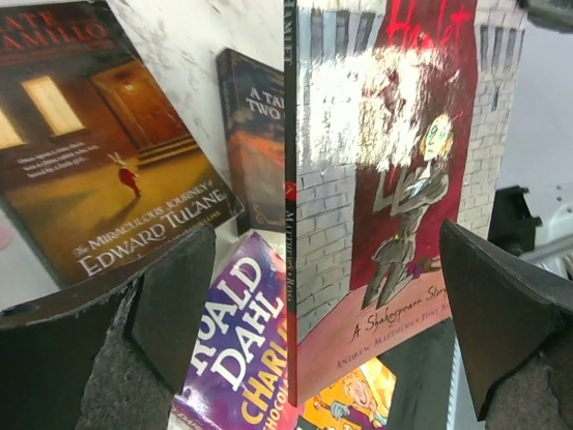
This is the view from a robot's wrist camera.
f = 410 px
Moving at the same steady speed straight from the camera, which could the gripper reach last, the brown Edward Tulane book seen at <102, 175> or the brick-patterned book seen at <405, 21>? The brown Edward Tulane book.
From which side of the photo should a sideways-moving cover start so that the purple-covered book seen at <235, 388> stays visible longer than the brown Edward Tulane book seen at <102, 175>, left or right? Left.
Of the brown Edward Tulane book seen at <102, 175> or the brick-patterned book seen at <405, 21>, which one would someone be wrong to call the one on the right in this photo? The brown Edward Tulane book.
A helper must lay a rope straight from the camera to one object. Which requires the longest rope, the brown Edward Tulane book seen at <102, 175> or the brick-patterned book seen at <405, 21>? The brown Edward Tulane book.
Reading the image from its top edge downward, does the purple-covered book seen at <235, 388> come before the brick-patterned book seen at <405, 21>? No.
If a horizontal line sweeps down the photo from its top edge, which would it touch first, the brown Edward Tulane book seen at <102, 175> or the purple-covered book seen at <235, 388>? The brown Edward Tulane book.
